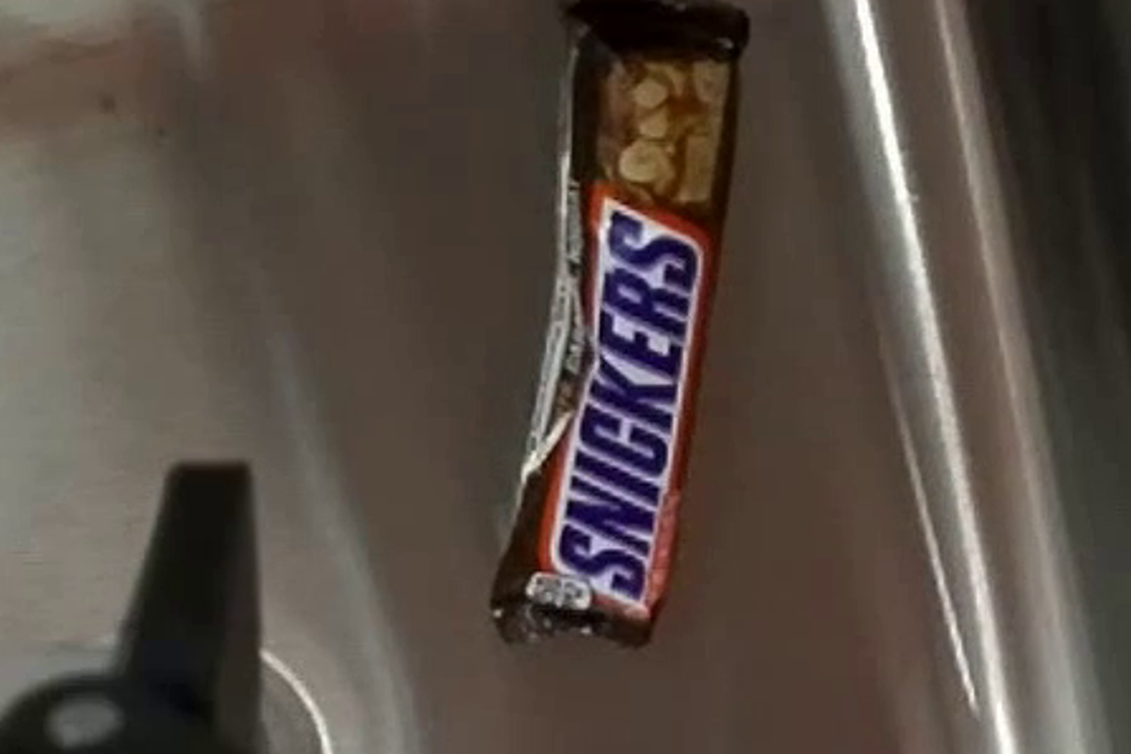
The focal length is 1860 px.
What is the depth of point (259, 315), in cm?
36.8
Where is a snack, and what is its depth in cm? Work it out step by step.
Position in the image: (651, 67)
Edge pixels: (556, 311), (704, 331)
Size in pixels = sqrt((704 - 556)^2 + (331 - 311)^2) = 149 px
True size ≈ 2.9 cm
Depth = focal length * true size / size in pixels = 1860 * 2.9 / 149 = 36.2 cm
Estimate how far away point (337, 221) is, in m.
0.36
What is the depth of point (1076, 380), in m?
0.34
